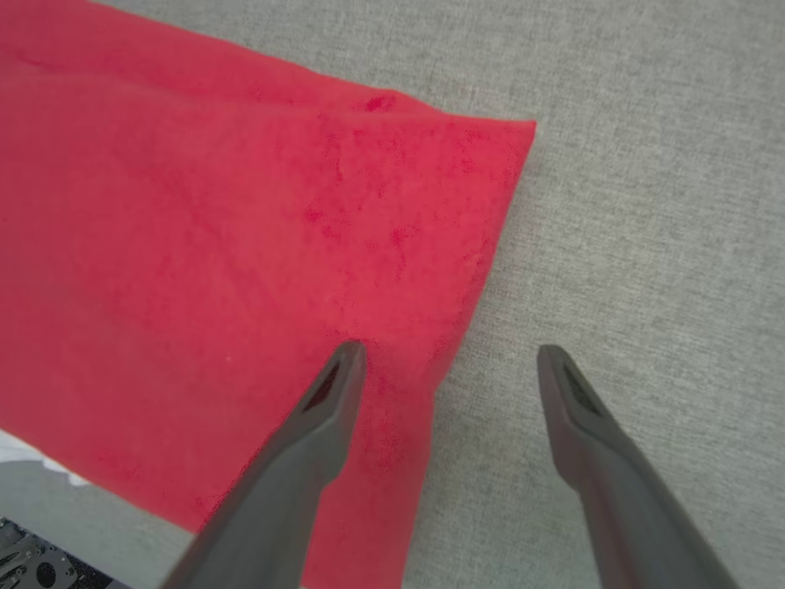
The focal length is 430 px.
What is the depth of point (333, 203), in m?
0.125
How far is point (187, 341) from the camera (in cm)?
13.9
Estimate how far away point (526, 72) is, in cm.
14.1
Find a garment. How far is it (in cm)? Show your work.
Location: (180, 245)
Edges: (85, 478), (216, 38)
Size in pixels = √((216 - 85)² + (478 - 38)²) = 459 px
Physical size ≈ 15.8 cm
Distance = focal length × physical size / size in pixels = 430 × 15.8 / 459 = 14.8 cm
